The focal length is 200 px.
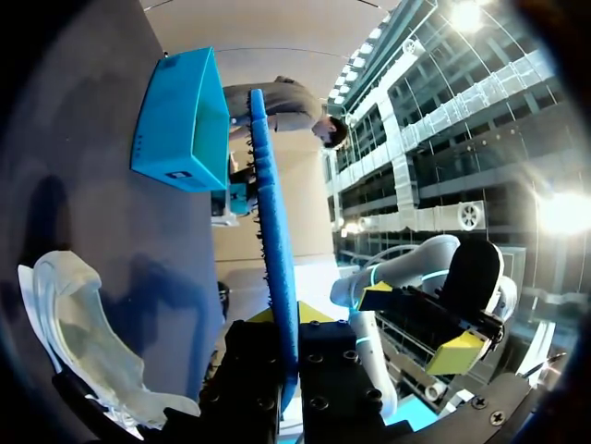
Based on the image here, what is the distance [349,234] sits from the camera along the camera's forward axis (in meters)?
7.322

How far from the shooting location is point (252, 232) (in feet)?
7.669

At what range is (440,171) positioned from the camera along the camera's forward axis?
373.2 centimetres

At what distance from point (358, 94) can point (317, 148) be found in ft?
15.668

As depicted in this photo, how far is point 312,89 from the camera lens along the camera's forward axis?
1.873m

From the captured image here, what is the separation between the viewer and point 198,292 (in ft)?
2.065

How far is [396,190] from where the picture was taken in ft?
15.653

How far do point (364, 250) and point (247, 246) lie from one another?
5.460 metres

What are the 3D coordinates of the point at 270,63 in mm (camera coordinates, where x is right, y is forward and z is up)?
(-233, 1425, 1621)

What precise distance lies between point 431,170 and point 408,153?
78.0 centimetres

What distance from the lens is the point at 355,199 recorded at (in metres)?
7.013

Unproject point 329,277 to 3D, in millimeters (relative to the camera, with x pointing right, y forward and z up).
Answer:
(391, 2075, -558)

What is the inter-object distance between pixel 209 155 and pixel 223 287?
142.6 centimetres

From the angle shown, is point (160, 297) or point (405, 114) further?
point (405, 114)

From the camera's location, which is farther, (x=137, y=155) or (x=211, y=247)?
(x=211, y=247)

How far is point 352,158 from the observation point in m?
6.613

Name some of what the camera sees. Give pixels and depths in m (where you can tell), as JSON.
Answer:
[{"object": "insole", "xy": [273, 231], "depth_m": 0.072}, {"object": "shoe", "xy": [73, 325]}]

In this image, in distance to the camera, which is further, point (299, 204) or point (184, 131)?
point (299, 204)
